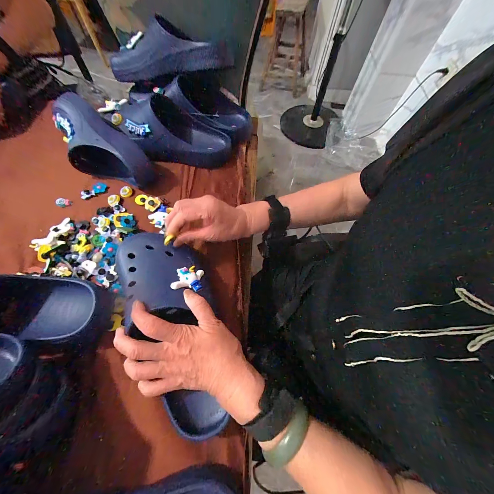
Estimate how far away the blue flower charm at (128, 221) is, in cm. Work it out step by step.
Edges: (120, 221), (136, 221)
True size ≈ 3.0 cm
Size in the image = 136 - 120 = 16 px
Focal length ≈ 220 px
Depth = focal length · true size / size in the image = 220 · 3.0 / 16 = 41.2 cm
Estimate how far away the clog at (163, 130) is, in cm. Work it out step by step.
Edges: (121, 104), (220, 167)
True size ≈ 24.9 cm
Size in the image = √((220 - 121)² + (167 - 104)²) = 117 px
Depth = focal length · true size / size in the image = 220 · 24.9 / 117 = 46.8 cm
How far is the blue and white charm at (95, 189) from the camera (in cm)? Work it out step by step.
Edges: (80, 196), (107, 186)
True size ≈ 5.9 cm
Size in the image = √((107 - 80)² + (196 - 186)²) = 29 px
Depth = focal length · true size / size in the image = 220 · 5.9 / 29 = 44.8 cm
